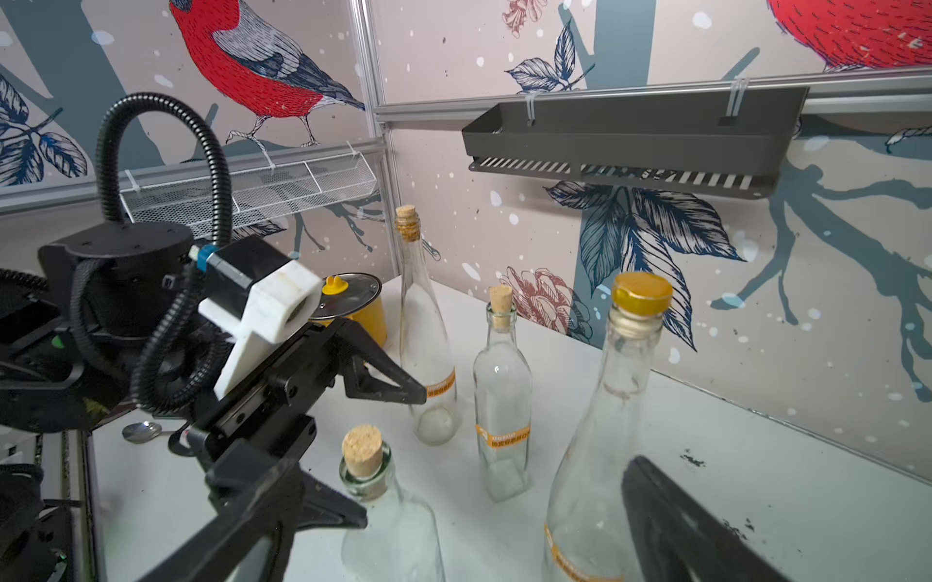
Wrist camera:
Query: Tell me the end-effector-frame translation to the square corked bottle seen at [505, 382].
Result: right 1.6 in, down 5.6 in and forward 7.7 in
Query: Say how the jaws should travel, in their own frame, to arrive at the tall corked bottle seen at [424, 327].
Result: left 2.0 in, down 5.4 in and forward 11.1 in
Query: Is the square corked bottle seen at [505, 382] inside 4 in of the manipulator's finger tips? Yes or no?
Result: no
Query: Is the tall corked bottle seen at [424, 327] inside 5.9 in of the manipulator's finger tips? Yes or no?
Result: no
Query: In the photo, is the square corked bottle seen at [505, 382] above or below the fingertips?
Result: above
